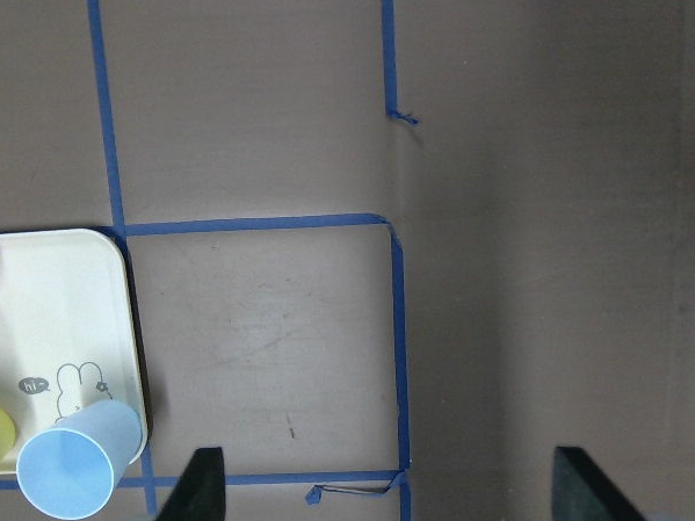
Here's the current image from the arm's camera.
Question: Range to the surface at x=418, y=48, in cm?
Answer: 44.0 cm.

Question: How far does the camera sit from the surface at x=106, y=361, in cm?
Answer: 48.8 cm.

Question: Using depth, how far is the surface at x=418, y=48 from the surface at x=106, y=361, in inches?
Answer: 15.2 in.

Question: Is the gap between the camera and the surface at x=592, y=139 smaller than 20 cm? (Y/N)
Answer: N.

